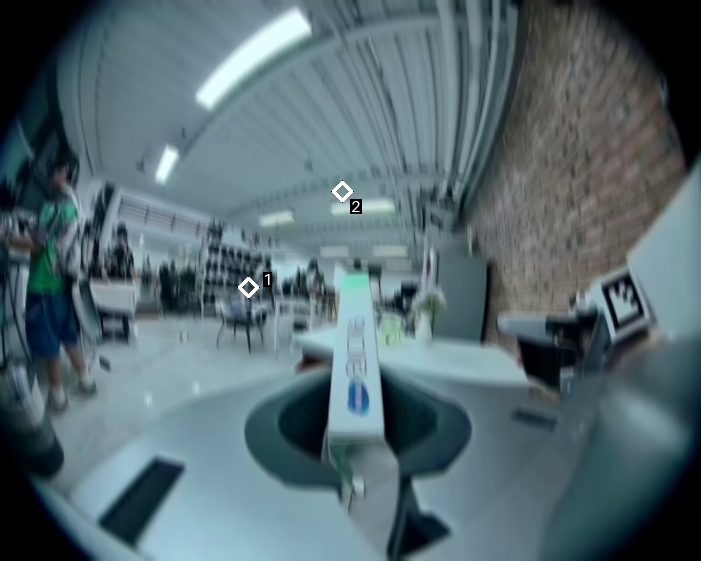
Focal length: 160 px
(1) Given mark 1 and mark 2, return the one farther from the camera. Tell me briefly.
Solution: The farther one is mark 1.
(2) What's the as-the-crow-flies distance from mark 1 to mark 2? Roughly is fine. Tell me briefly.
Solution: About 3.9 m.
